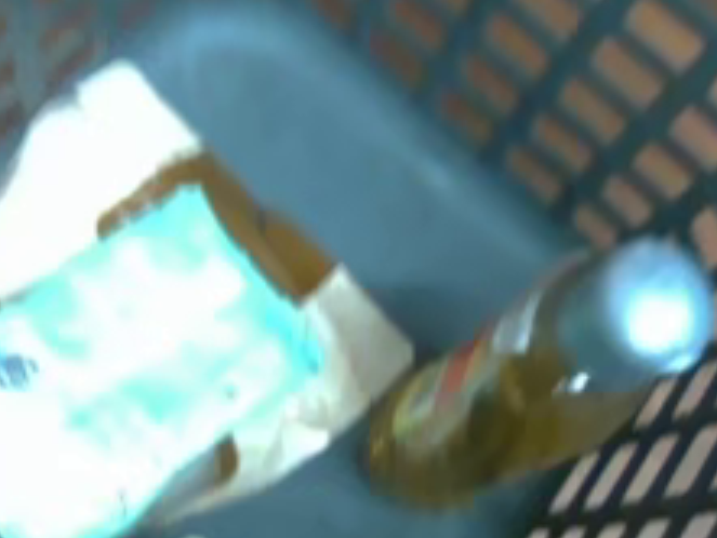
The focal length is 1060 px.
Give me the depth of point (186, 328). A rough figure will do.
34 centimeters.
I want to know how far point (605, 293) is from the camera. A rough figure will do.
24 centimeters.
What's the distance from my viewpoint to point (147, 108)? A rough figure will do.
40 centimeters.
